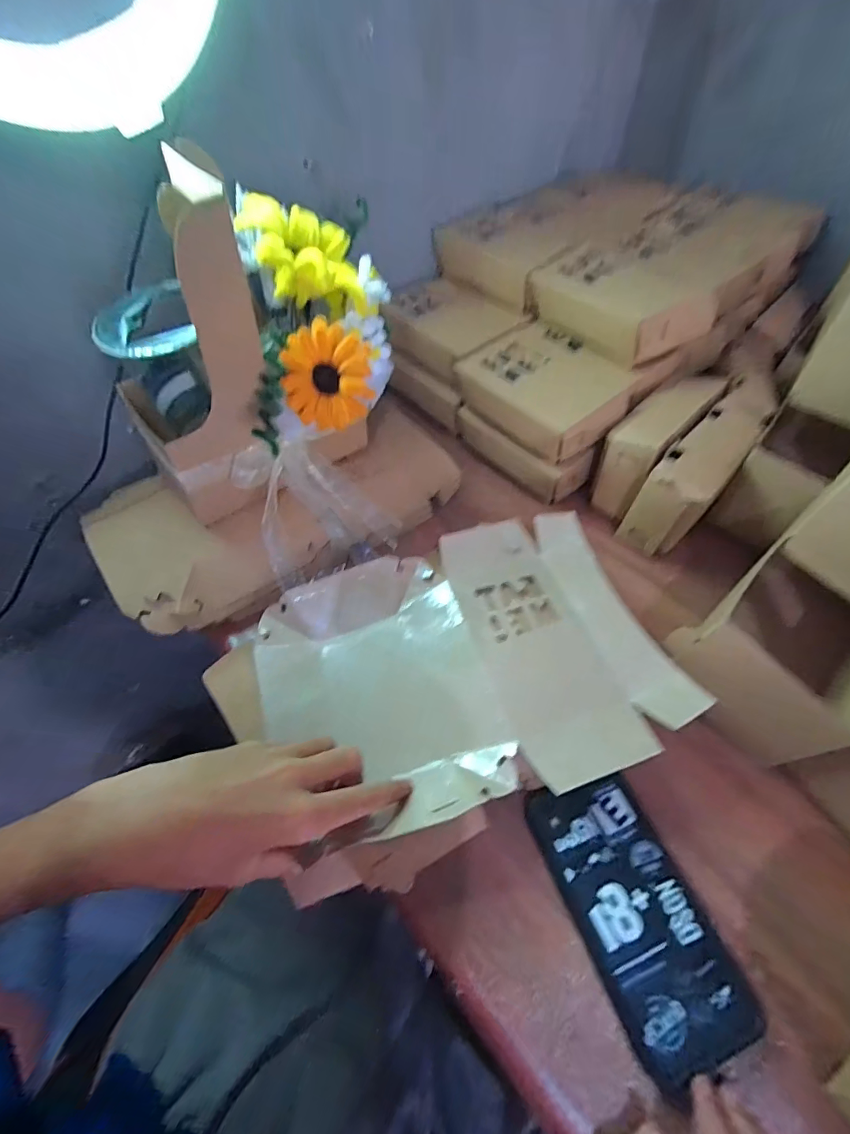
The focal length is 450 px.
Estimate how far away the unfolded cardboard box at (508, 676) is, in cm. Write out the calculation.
Edges: (256, 734), (627, 609)
Real size across the line of sight ≈ 30.4 cm
Apparent size = √((627 - 256)² + (734 - 609)²) = 391 px
Depth = focal length · real size / apparent size = 450 · 30.4 / 391 = 35.0 cm
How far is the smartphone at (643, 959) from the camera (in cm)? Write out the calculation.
Edges: (532, 792), (686, 1100)
Real size across the line of sight ≈ 21.3 cm
Apparent size = √((686 - 532)² + (1100 - 792)²) = 344 px
Depth = focal length · real size / apparent size = 450 · 21.3 / 344 = 27.9 cm
